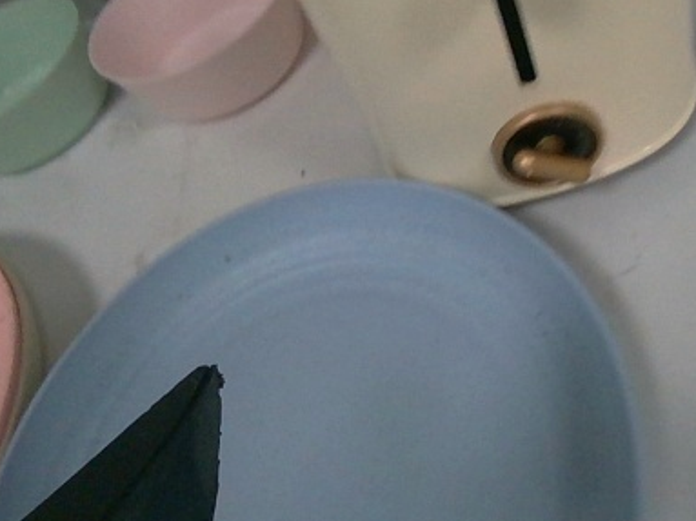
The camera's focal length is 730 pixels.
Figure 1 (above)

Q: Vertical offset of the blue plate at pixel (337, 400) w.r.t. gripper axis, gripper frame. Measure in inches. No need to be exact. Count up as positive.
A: -5
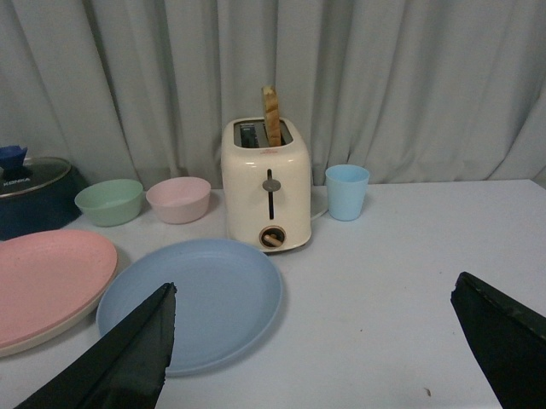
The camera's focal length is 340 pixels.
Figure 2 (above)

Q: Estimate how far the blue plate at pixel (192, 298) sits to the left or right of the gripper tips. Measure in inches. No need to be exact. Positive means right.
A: -5
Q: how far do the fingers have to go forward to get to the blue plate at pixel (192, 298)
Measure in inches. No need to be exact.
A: 10
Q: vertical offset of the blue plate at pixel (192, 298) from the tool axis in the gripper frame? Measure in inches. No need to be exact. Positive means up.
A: -10
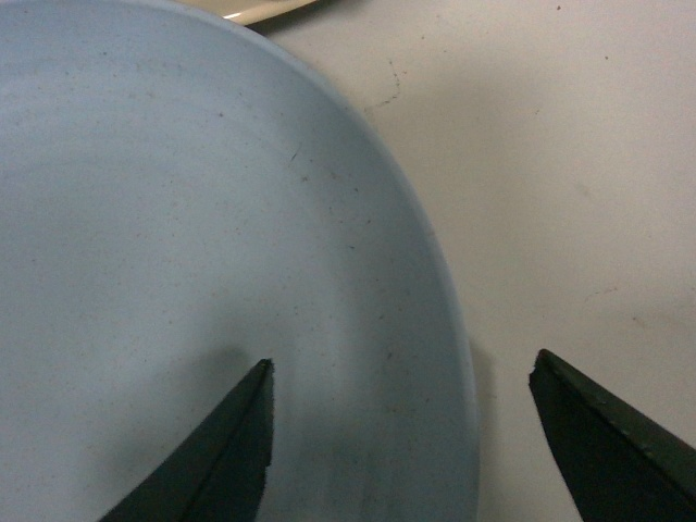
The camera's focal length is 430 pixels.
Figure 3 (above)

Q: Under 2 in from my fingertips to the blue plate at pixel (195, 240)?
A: No
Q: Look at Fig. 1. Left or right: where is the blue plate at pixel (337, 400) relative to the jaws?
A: left
